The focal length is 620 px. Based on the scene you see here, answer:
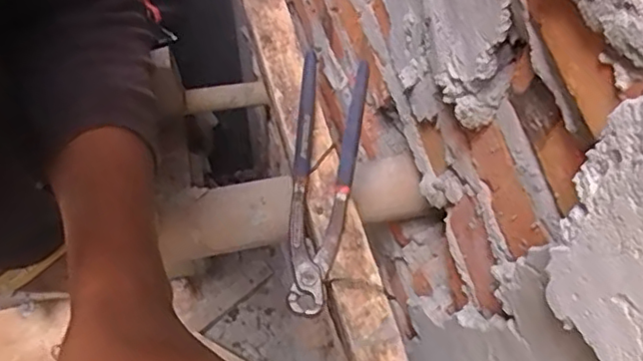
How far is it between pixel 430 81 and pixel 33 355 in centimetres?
185.6

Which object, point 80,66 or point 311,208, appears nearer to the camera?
point 80,66

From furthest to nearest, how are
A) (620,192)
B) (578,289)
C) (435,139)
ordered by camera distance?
(435,139)
(578,289)
(620,192)

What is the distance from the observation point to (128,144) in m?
0.276

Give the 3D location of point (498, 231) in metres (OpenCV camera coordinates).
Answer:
(0.115, 0.033, 0.405)

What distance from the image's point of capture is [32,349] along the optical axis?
1920mm

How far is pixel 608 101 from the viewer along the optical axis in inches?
9.54

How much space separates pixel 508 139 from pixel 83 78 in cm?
23.7

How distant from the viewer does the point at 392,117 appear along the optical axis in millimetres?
626

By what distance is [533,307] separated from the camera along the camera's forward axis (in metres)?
0.349

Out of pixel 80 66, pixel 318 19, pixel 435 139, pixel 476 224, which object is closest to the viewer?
pixel 80 66

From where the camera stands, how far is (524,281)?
1.155ft

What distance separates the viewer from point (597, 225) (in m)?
0.239

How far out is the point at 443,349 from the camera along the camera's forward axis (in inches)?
20.56

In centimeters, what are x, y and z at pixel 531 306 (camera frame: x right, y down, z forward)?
(11.8, 7.1, 35.1)

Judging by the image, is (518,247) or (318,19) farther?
(318,19)

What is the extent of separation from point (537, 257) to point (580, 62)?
0.117 meters

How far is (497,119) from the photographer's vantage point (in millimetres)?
378

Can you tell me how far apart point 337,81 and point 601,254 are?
1.699 feet

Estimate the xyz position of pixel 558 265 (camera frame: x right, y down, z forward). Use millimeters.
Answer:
(104, 37, 274)

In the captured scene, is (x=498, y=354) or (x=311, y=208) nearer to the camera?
(x=498, y=354)

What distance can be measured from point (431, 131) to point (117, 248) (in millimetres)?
313
